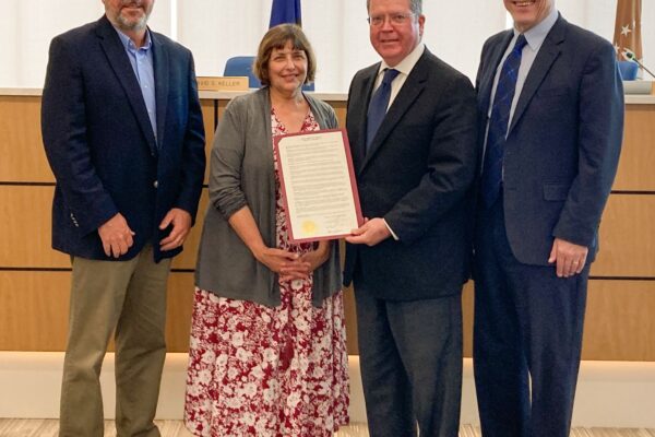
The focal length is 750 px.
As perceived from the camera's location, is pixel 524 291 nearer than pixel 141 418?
Yes

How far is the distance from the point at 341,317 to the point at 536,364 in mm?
793

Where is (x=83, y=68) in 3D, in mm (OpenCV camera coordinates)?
(-767, -472, 2350)

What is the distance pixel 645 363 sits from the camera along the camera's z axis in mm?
3137

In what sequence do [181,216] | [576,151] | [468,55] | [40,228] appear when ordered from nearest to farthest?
[576,151] → [181,216] → [40,228] → [468,55]

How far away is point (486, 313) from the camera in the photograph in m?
2.38

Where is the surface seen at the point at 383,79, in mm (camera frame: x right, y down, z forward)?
(173, -428, 2299)

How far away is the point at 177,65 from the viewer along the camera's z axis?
8.48 ft

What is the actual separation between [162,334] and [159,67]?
3.11 feet

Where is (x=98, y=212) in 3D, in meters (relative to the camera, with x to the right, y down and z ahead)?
(-0.72, -0.02, 2.36)

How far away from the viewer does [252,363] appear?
2.60 m

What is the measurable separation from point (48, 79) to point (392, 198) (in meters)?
1.15

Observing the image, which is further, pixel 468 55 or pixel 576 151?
pixel 468 55

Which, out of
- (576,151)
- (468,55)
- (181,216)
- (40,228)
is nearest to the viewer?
(576,151)

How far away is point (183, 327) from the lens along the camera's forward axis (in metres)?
3.15

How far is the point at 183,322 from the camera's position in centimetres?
315

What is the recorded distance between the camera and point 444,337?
2.26 m

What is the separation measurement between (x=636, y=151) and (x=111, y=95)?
2.05m

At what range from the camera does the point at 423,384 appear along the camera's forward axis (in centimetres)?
228

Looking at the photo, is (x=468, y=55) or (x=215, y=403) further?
(x=468, y=55)

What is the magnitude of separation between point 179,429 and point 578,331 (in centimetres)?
172

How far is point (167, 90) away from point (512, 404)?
60.7 inches

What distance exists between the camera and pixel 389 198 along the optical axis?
224 centimetres
